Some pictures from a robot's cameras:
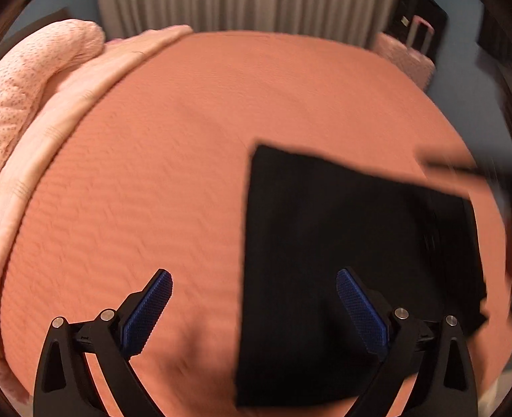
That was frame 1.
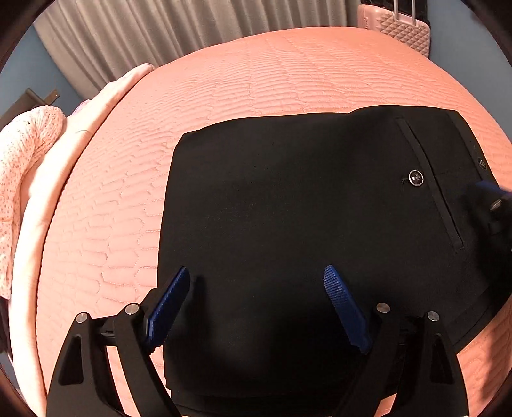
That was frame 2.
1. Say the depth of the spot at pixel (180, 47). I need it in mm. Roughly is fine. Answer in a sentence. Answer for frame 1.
The spot at pixel (180, 47) sits 620 mm from the camera.
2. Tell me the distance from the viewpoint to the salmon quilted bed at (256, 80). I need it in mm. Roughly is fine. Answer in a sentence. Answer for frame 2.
The distance between the lens and the salmon quilted bed at (256, 80) is 337 mm.
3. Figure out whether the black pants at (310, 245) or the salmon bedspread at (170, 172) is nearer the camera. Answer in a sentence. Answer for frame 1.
Comparing how far the salmon bedspread at (170, 172) and the black pants at (310, 245) are from the camera, the nearer is the black pants.
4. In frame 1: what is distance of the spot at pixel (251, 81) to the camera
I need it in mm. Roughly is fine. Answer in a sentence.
The spot at pixel (251, 81) sits 407 mm from the camera.
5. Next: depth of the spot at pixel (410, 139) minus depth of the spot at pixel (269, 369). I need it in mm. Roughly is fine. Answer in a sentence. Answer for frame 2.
The depth gap between the spot at pixel (269, 369) and the farther spot at pixel (410, 139) is 55 mm.
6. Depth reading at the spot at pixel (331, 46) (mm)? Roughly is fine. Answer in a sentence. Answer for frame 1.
The z-distance from the camera to the spot at pixel (331, 46) is 711 mm.
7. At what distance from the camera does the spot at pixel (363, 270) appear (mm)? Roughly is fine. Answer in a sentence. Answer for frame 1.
The distance between the lens and the spot at pixel (363, 270) is 190 mm.
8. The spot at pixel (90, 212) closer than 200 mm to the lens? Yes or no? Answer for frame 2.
No
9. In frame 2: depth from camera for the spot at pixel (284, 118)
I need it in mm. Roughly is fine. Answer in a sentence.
The spot at pixel (284, 118) sits 217 mm from the camera.
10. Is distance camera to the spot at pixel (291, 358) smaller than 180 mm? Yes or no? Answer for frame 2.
Yes
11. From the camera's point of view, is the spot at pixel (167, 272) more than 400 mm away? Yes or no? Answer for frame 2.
No
